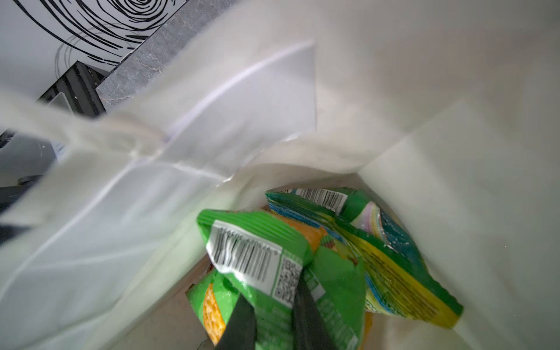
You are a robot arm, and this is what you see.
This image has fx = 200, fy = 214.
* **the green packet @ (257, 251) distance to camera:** 73 millimetres
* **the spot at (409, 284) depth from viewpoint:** 109 millimetres
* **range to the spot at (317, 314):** 69 millimetres
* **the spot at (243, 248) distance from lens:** 73 millimetres
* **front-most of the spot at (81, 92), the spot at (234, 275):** The spot at (234, 275)
